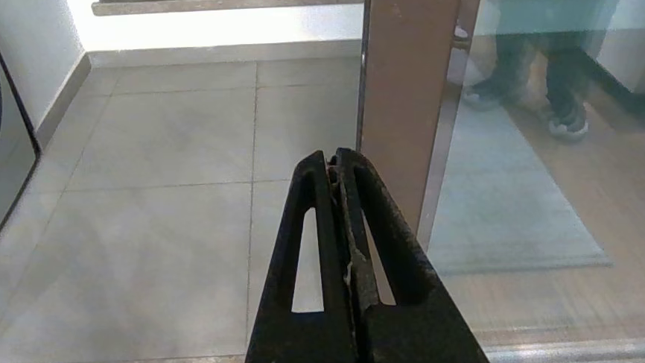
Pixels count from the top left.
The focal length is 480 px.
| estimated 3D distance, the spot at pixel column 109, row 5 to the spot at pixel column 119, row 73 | 0.3 metres. |
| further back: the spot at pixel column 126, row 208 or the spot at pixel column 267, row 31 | The spot at pixel column 267, row 31. |
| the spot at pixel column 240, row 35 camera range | 2.3 metres. |
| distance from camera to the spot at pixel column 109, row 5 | 2.1 metres. |
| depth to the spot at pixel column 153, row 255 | 1.3 metres. |
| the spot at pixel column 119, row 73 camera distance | 2.0 metres. |
